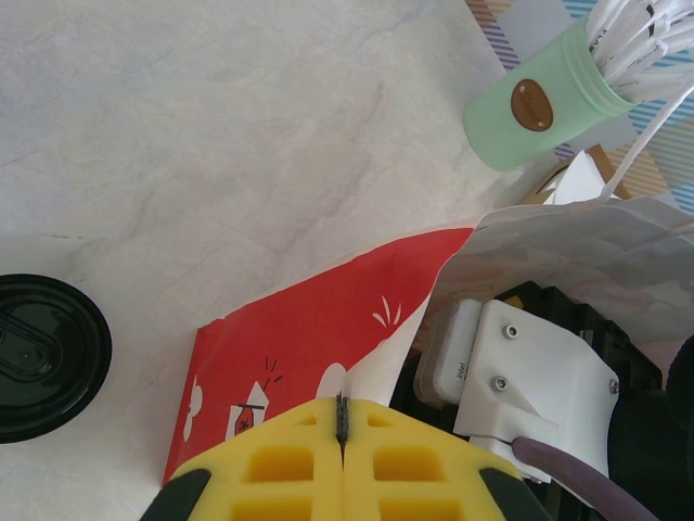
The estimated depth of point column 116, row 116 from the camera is 0.32m.
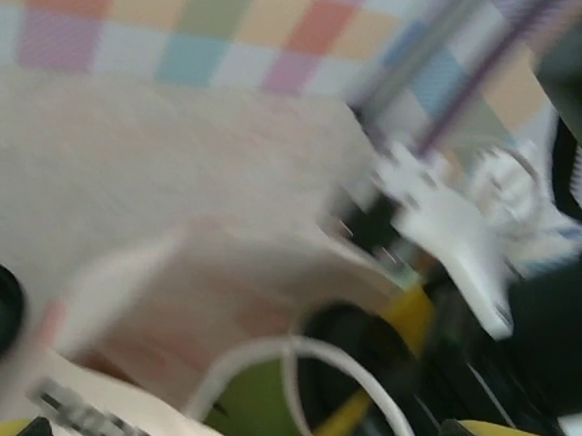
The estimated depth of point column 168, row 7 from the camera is 0.61m.
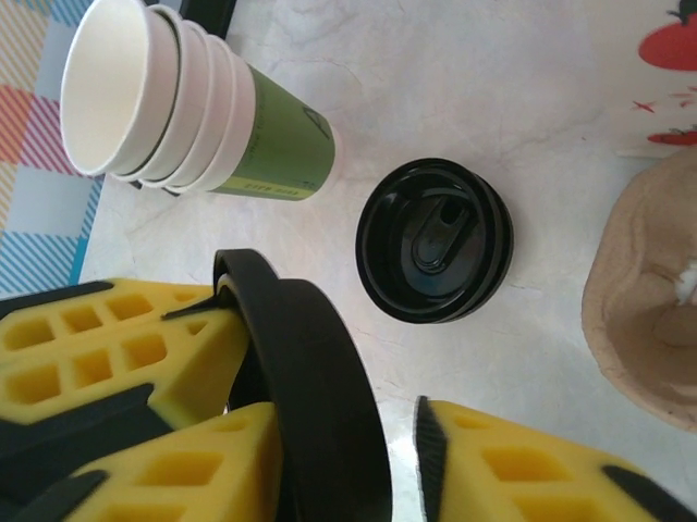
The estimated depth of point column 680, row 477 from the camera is 0.19m.
